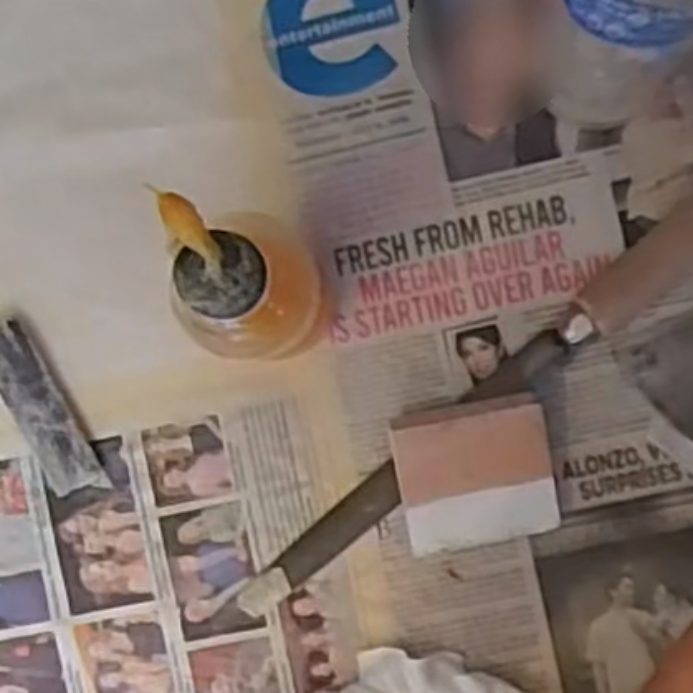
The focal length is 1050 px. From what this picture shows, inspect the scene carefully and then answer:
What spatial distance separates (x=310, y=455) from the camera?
1.706 ft

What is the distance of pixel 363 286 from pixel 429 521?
0.392 ft

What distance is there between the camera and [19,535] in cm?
52.9

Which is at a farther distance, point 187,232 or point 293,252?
point 293,252

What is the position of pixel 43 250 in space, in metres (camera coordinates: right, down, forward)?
(-0.154, -0.049, 0.539)

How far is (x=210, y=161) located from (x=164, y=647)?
9.63 inches

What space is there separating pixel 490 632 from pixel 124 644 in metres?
0.182

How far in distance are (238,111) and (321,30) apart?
0.186 ft

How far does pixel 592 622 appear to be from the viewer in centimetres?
50.3

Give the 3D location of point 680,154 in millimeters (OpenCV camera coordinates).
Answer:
(162, -92, 518)

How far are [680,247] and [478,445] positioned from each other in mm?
130

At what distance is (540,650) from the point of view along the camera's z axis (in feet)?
1.647

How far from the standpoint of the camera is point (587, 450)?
0.507m

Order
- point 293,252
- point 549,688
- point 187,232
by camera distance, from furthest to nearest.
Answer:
point 549,688
point 293,252
point 187,232

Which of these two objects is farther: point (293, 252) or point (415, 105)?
point (415, 105)

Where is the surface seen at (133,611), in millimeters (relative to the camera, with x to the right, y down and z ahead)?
(-107, 133, 521)

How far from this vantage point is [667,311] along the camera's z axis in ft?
1.663

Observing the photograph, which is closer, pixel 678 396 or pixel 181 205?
pixel 181 205

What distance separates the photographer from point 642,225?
1.676 feet

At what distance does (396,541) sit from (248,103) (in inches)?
9.05

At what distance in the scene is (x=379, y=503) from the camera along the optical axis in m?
0.511

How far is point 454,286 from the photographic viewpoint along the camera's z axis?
0.516 m

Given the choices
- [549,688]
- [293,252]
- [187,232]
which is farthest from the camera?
[549,688]
